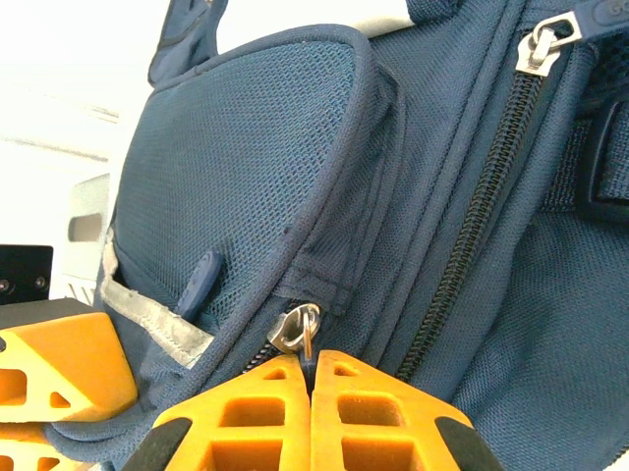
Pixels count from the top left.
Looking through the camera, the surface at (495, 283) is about 11 cm away.
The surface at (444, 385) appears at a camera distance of 11 cm.
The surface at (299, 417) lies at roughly 6 cm from the camera.
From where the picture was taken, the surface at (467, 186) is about 11 cm away.
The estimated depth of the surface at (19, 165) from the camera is 53 cm.
